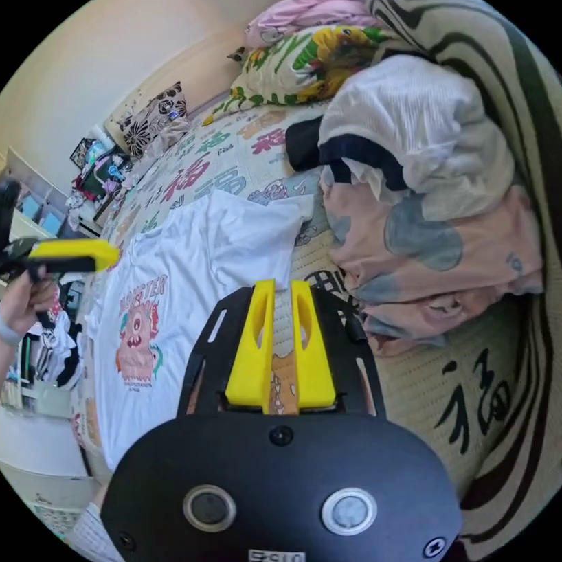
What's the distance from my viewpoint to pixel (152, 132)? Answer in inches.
37.0
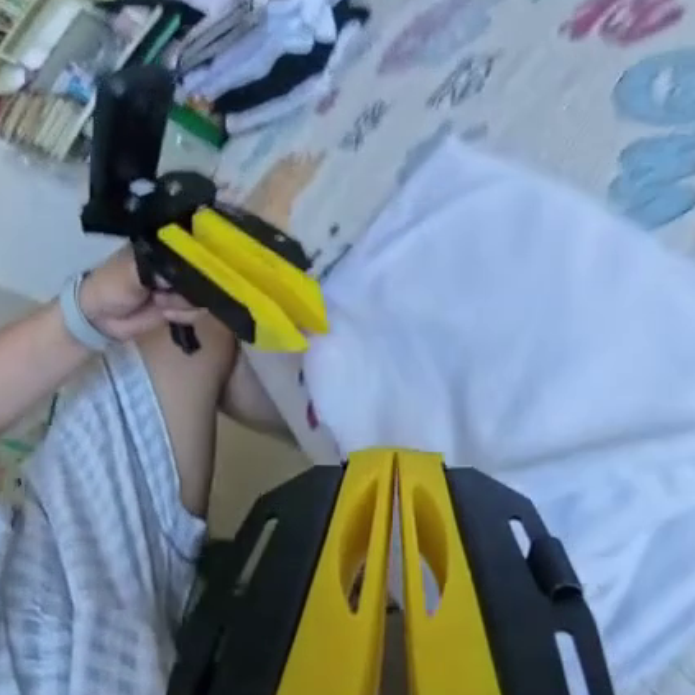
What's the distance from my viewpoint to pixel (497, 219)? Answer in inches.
9.6
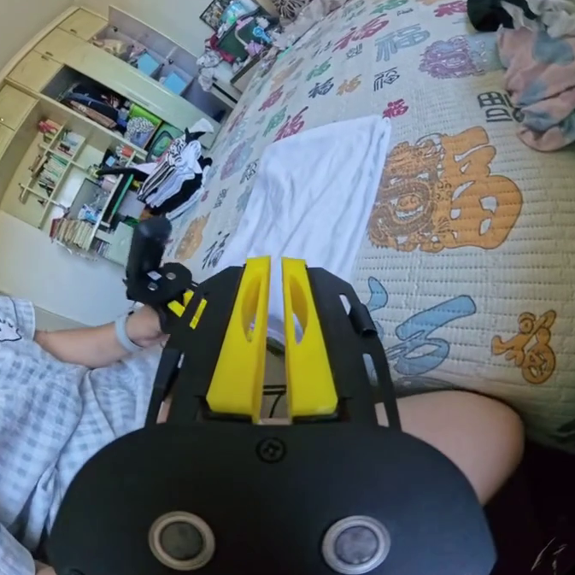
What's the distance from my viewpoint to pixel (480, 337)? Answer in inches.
5.7
